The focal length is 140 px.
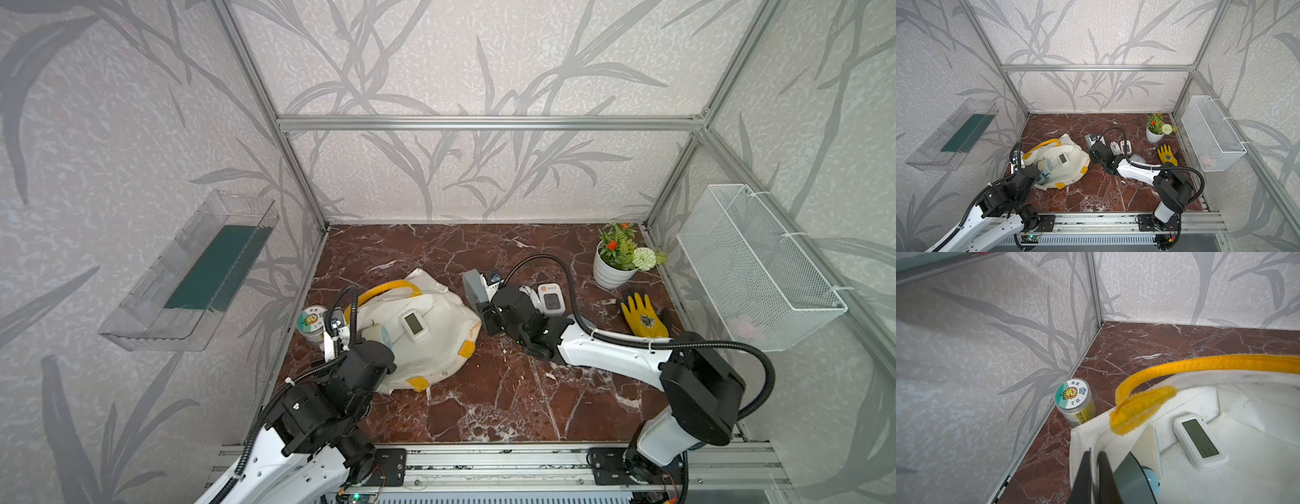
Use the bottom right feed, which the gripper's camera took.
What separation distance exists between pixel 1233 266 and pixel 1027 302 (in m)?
0.59

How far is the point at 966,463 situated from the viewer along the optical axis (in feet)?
0.94

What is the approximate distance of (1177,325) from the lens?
1.794 feet

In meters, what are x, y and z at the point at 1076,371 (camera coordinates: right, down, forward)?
(-0.073, -0.018, 0.482)

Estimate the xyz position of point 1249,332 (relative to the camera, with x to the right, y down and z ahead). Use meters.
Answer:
(0.479, -0.135, 0.464)

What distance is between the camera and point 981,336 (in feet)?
0.90

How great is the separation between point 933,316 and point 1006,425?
0.24m

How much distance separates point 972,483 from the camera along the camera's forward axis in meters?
0.30

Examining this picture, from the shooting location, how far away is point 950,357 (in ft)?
0.79

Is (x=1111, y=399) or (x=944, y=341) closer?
(x=944, y=341)

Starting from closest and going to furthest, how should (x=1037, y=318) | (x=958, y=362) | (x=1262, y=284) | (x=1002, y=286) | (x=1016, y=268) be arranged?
(x=958, y=362), (x=1002, y=286), (x=1016, y=268), (x=1037, y=318), (x=1262, y=284)

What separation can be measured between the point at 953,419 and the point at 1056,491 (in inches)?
9.02

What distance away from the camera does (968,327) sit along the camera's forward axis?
255 millimetres

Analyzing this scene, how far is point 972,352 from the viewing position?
0.875ft

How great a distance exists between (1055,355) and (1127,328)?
1.022 feet

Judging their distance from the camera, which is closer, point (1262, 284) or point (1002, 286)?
point (1002, 286)

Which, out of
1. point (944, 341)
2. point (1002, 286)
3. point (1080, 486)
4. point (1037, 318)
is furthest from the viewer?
point (1037, 318)

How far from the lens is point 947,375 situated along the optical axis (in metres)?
0.24

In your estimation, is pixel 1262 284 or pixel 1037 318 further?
pixel 1262 284

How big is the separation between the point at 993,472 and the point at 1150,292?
714 millimetres

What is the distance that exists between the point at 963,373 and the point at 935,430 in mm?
97

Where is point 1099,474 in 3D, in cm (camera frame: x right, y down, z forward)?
(0.0, 4.7, 7.5)

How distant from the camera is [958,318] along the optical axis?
9.45 inches
